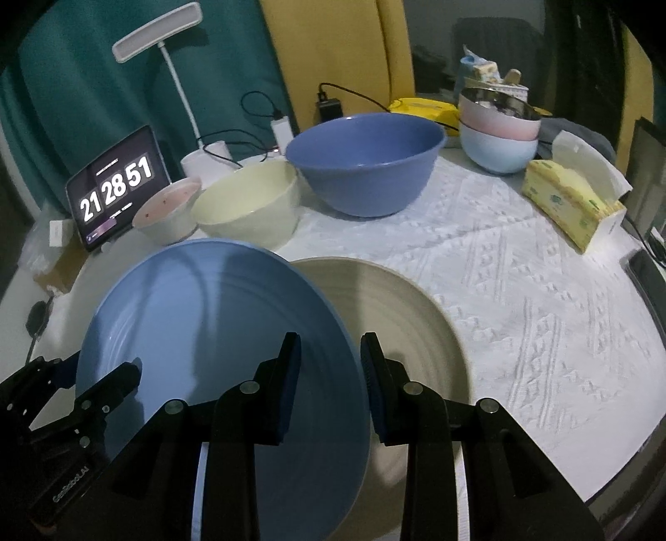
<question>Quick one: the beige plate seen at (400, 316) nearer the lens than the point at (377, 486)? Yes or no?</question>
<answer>No.</answer>
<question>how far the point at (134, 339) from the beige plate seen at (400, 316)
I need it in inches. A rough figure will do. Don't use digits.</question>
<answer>Seven inches.</answer>
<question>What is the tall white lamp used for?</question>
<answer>Lighting up the table</answer>
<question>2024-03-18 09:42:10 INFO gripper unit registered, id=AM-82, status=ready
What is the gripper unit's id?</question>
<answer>The gripper unit's id is AM-82.</answer>
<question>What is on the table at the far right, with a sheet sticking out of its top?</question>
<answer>A pack of tissues</answer>
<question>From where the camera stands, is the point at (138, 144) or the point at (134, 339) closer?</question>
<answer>The point at (134, 339).</answer>
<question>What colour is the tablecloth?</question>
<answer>The tablecloth is white.</answer>
